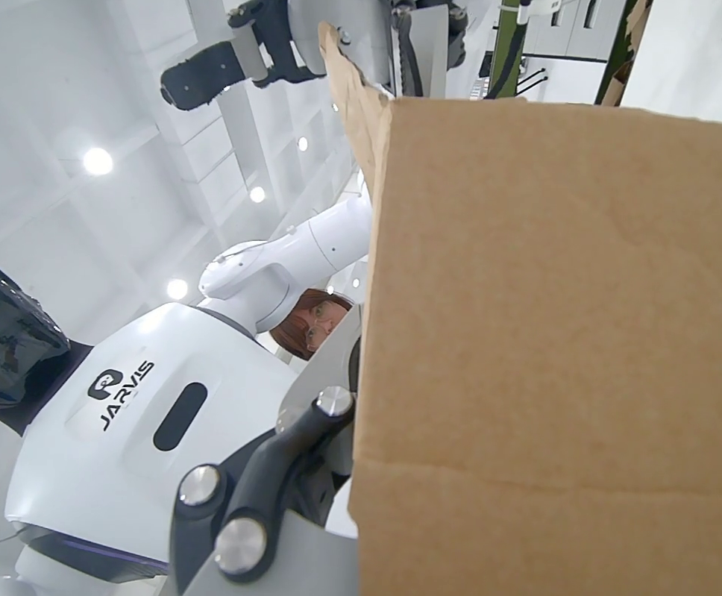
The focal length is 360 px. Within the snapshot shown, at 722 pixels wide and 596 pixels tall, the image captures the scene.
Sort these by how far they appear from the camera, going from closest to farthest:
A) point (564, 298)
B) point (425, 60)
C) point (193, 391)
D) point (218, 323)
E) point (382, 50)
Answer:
point (564, 298), point (425, 60), point (382, 50), point (193, 391), point (218, 323)

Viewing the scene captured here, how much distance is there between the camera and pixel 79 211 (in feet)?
12.322

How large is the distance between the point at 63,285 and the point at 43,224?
2.040ft

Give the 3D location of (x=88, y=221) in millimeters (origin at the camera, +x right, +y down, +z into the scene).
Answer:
(-2862, -798, 3820)

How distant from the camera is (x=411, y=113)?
7.9cm

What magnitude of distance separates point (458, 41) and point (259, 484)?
18.1 cm

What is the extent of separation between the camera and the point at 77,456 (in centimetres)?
32.0

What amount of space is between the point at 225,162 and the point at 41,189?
1994 mm

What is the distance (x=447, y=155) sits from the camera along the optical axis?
7.4 cm

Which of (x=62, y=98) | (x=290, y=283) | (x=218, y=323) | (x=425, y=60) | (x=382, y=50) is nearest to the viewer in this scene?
(x=425, y=60)

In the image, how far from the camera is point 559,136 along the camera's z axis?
0.071 m

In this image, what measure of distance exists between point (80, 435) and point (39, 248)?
436.5cm

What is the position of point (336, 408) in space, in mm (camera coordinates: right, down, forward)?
(-6, 24, 79)

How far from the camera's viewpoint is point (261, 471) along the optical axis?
6.8 centimetres

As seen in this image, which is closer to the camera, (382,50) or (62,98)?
(382,50)

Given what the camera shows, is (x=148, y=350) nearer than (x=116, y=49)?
Yes

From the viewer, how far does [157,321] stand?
0.430 meters

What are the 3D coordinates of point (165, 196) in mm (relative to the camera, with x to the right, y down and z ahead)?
(-2379, -1236, 4443)

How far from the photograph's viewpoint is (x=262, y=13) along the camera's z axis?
0.169 m

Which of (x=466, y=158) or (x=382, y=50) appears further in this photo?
(x=382, y=50)

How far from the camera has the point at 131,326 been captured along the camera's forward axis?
1.432ft

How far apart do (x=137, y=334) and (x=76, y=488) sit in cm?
15.9

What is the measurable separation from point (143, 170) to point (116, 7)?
64.97 inches
